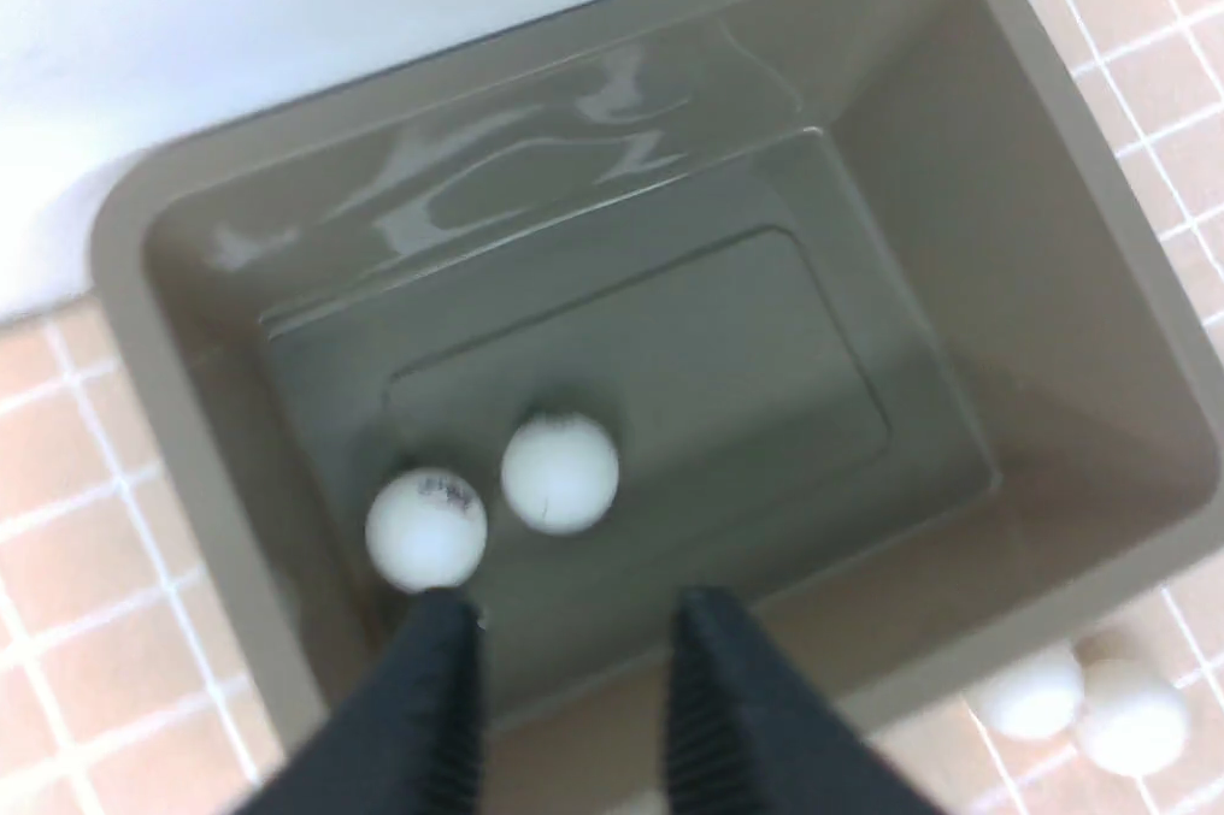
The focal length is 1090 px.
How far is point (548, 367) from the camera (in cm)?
39.0
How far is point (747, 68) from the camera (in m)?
0.374
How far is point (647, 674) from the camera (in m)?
0.367
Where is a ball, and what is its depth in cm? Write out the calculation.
Position in the image: (427, 521)
Edge pixels: (365, 539), (485, 519)
Size in pixels = √((485 − 365)² + (539 − 519)²) = 122 px
Actual size ≈ 3.8 cm
Depth = focal length × actual size ÷ size in pixels = 1090 × 3.8 ÷ 122 = 34.0 cm
